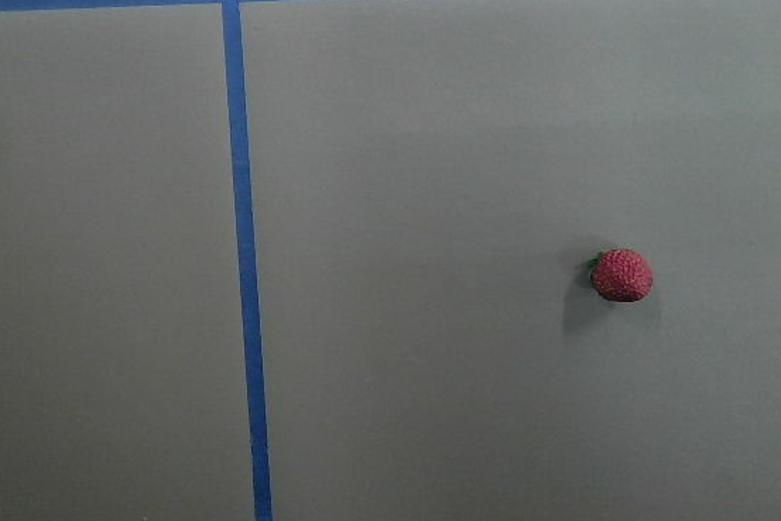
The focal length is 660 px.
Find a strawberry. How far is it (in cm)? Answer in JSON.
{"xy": [619, 271], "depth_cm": 36.0}
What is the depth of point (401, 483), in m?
0.38
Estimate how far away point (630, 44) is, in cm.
37.8
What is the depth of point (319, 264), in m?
0.37
